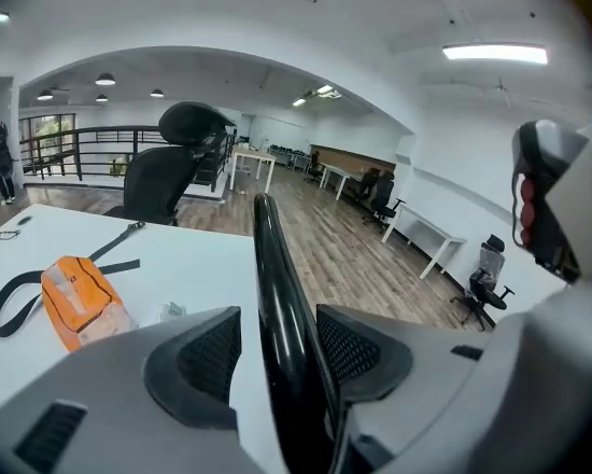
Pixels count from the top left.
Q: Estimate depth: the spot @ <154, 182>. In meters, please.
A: 0.36 m
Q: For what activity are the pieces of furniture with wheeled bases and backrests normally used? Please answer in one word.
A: Sitting
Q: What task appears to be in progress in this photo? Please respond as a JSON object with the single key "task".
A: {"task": "handling or packing items at a white table"}
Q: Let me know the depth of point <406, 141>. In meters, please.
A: 2.79 m
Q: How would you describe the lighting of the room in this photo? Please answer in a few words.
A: Bright indoor lighting
